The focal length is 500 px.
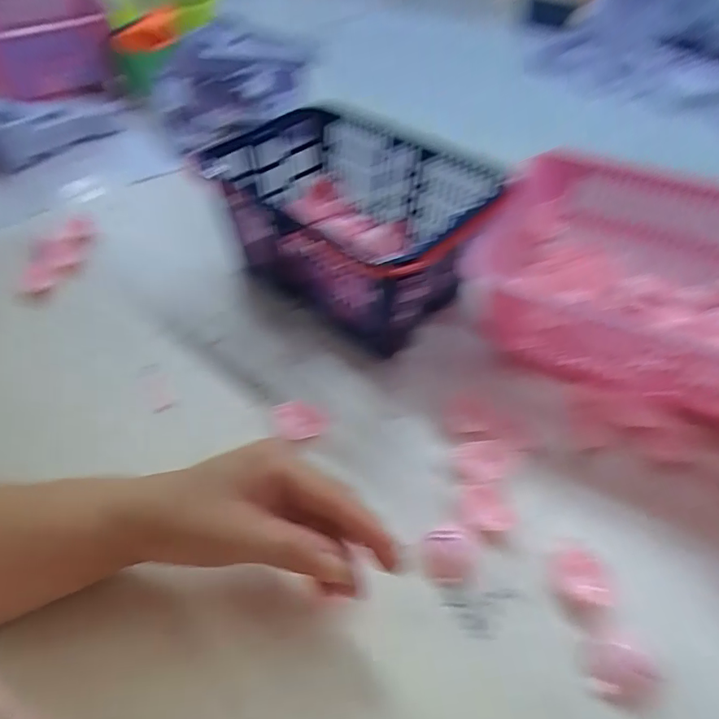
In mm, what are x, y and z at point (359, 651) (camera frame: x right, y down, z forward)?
(0, 161, 274)

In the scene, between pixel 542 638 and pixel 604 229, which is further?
pixel 604 229

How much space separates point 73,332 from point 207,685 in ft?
1.049

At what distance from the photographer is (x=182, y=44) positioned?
630 mm

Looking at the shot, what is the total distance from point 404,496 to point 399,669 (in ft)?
0.343

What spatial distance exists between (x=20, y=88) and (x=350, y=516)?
3.001 feet

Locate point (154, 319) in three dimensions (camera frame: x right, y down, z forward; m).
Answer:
(-0.186, -0.036, 0.449)

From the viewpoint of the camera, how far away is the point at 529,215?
46.8 centimetres

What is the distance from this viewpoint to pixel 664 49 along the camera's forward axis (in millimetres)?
810

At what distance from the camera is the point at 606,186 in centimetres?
44.7

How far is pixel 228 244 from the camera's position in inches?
19.01

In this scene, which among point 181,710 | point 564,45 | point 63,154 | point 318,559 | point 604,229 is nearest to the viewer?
point 318,559

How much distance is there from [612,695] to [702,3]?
3.463ft

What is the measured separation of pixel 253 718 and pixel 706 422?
13.87 inches

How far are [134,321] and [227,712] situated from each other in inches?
12.71

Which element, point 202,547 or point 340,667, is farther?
point 340,667

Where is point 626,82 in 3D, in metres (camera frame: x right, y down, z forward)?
(0.437, -0.453, 0.813)

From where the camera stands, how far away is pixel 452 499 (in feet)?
1.097

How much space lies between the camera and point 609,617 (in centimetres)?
27.7

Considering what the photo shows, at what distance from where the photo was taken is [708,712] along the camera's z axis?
25.2 centimetres

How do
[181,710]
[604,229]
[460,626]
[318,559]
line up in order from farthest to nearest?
[604,229] > [460,626] > [181,710] > [318,559]

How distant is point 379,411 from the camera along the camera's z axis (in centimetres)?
37.9

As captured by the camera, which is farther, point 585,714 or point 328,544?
point 585,714
